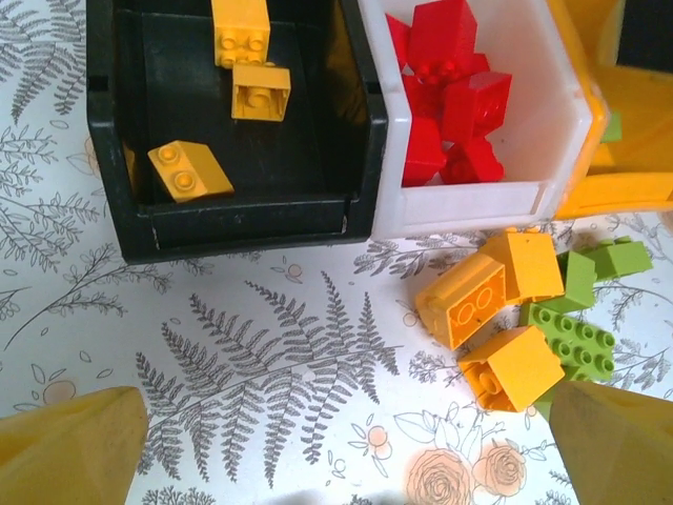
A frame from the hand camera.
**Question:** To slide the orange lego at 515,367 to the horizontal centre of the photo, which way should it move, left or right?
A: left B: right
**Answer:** A

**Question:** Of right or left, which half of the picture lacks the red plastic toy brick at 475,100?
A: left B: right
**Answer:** A

